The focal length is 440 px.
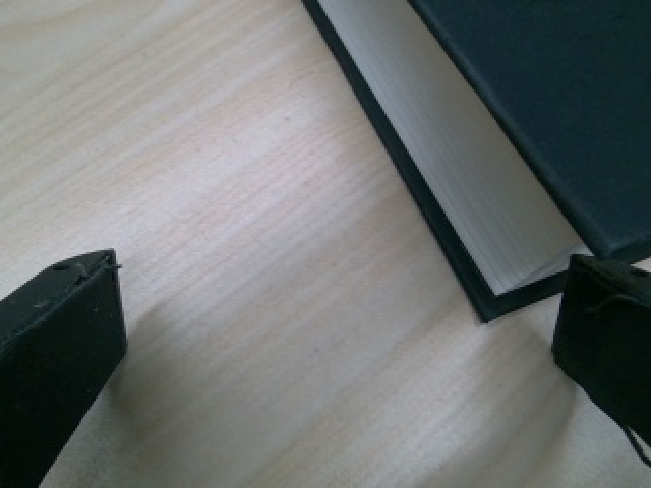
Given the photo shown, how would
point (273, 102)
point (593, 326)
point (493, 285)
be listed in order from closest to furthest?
point (593, 326), point (493, 285), point (273, 102)

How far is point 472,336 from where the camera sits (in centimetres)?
9.9

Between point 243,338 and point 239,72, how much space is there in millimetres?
79

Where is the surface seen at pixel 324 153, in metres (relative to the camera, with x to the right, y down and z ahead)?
(0.000, -0.024, 0.119)

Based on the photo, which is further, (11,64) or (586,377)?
(11,64)

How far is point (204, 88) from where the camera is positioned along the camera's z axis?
0.414 feet

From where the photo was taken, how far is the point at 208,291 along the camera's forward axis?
3.97 inches

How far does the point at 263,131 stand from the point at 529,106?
0.220ft

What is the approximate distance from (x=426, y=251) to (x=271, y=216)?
3.9 centimetres

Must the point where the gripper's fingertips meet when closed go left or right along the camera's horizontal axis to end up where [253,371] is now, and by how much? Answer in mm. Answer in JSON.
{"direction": "left", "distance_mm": 18}

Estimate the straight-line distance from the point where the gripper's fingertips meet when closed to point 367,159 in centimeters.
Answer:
3.2

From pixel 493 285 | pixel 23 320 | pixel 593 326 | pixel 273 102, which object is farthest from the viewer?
pixel 273 102

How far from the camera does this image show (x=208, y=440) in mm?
88

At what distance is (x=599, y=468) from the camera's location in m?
0.089

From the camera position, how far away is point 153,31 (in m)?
0.135

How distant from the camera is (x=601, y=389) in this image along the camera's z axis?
7.8 cm

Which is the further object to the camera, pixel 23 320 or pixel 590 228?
pixel 590 228

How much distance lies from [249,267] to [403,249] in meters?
0.037

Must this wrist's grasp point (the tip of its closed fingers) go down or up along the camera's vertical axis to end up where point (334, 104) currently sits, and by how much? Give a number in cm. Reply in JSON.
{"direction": "up", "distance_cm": 4.7}

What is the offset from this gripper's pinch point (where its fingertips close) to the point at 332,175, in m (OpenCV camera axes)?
(-0.001, -0.025, 0.002)

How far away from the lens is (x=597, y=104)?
0.112m

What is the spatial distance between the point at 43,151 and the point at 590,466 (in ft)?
0.484

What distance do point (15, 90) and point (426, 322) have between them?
130mm

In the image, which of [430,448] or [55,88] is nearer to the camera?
[430,448]

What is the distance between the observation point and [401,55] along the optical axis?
0.131 metres

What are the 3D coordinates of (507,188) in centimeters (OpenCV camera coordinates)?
(4.0, -1.2, 10.0)

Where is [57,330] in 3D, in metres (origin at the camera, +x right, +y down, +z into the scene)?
(-0.040, 0.013, 0.063)
